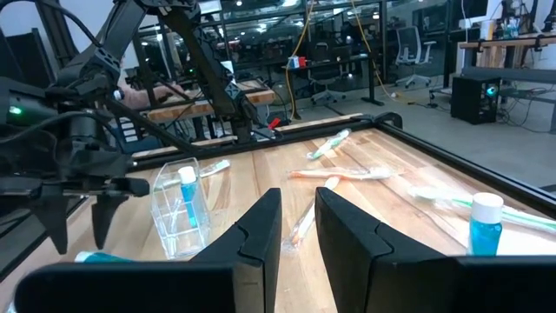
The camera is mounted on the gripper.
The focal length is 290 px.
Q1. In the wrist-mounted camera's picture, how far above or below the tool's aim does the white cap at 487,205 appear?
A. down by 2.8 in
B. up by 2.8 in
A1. A.

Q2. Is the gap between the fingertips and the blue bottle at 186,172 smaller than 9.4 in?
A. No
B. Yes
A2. A.

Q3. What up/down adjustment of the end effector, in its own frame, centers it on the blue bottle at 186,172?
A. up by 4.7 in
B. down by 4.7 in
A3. B.

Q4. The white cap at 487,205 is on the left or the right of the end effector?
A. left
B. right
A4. B.

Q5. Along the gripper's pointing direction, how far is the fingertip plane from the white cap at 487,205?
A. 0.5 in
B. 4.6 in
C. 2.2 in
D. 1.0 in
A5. B.

